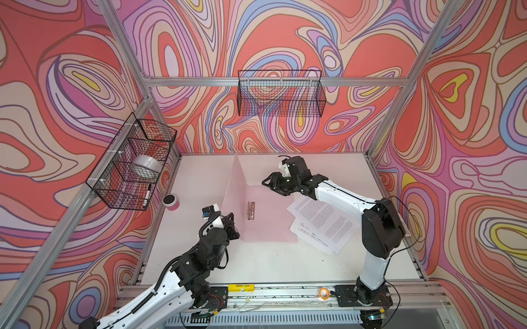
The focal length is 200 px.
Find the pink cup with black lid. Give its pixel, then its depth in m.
(170, 201), 0.950 m
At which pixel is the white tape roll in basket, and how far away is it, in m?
(149, 162), 0.739 m
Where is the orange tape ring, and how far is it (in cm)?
(324, 293), 75.8 cm
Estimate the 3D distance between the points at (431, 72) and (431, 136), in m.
0.273
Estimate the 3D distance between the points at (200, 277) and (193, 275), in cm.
2.6
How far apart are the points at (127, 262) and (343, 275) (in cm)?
86.7
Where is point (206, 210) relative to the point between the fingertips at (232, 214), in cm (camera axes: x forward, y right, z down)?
-12.5, -6.1, -3.8
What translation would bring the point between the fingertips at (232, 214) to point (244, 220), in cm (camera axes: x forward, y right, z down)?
18.8, 2.8, 6.7
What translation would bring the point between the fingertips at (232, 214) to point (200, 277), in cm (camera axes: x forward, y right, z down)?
-22.0, -5.0, 12.7
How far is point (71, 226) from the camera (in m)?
0.552
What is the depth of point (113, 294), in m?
0.732
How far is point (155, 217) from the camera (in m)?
1.010
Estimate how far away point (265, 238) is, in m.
0.891
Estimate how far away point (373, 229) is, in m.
0.484
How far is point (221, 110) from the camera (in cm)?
106.2
